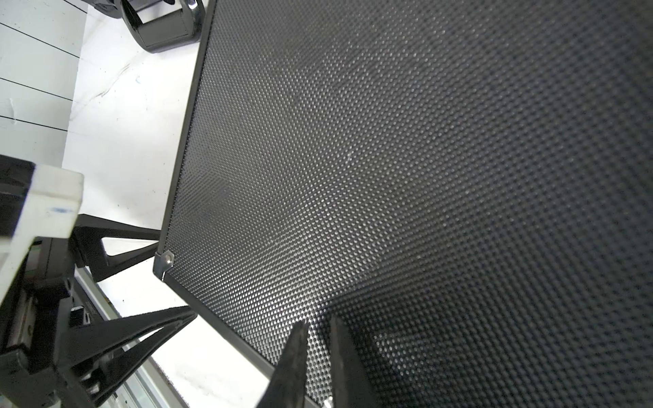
The actual distance between point (x=200, y=357) and point (x=504, y=81) is close to 0.28 m.
The estimated depth of point (x=430, y=360) from the camera is 0.09 m.
A string stretched from point (x=223, y=324) to point (x=461, y=73) would measure 0.15 m.
The straight-line distance between point (x=561, y=299) and point (x=212, y=55) is 0.19 m.
Of point (x=504, y=81) and point (x=212, y=55), the more distant from the viewpoint is point (x=212, y=55).
Along the camera's viewing axis, point (x=200, y=357) is 0.22 m out.
Relative to the camera, point (x=223, y=324) sits at a depth of 0.13 m.
From the viewpoint of this photo, point (x=461, y=73) is 0.08 m away.
